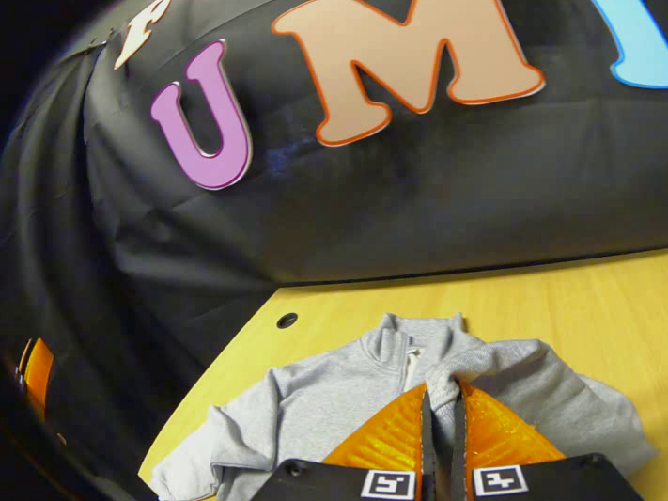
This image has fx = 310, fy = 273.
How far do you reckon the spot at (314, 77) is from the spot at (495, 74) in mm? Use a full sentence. The distance separating the spot at (314, 77) and the spot at (495, 74) is roughly 280mm.
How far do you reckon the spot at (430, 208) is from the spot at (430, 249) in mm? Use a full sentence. The distance separating the spot at (430, 208) and the spot at (430, 249) is roughly 97mm.
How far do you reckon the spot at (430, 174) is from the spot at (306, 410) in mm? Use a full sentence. The distance separating the spot at (430, 174) and the spot at (306, 410) is roughly 456mm.
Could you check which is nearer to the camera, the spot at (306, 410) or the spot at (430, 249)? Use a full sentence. Of the spot at (306, 410) and the spot at (430, 249), the camera is closer to the spot at (306, 410).
